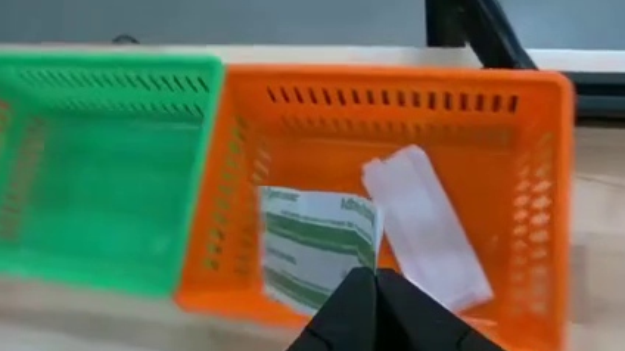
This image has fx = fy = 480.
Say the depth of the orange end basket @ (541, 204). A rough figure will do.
8 in

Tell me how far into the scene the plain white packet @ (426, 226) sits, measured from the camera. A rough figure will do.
9 in

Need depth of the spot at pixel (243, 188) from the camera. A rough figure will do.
10 in

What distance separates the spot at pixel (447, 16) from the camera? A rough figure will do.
10 in

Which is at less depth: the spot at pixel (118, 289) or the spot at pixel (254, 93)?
the spot at pixel (118, 289)

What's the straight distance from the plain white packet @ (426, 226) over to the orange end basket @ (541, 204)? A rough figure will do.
2 in

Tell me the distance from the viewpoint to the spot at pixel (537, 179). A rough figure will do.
8 in

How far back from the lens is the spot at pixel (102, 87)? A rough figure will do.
11 in

